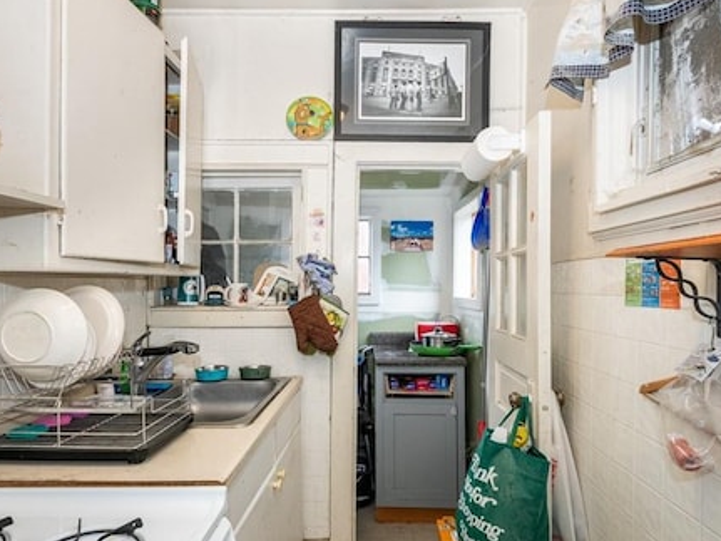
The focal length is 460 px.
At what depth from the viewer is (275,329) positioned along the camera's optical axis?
2.10 m

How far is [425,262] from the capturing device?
372cm

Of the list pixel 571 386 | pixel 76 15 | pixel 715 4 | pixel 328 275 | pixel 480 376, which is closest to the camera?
pixel 715 4

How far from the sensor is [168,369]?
199cm

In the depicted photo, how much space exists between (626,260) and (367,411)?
2.16 m

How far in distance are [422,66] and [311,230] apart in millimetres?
907

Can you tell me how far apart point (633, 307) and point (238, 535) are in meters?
1.16

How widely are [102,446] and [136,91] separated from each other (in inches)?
42.4

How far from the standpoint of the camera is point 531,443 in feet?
4.44

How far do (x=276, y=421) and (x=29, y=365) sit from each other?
0.73 m

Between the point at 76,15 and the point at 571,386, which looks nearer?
the point at 76,15

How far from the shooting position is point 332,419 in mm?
2070

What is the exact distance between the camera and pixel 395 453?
8.58 feet

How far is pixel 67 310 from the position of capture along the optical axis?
1.17m

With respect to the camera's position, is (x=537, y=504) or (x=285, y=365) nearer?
(x=537, y=504)

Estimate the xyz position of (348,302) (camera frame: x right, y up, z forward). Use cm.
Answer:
(-5, -15, 209)

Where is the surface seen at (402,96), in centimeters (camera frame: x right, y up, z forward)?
(19, 79, 214)

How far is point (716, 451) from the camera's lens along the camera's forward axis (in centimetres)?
84

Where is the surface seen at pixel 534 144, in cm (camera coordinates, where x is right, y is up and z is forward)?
(53, 38, 141)

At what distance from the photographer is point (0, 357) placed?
1239mm

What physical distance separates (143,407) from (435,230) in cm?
290

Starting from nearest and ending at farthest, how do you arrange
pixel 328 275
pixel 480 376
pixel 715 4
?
1. pixel 715 4
2. pixel 328 275
3. pixel 480 376

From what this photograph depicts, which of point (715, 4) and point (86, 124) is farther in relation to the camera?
point (86, 124)
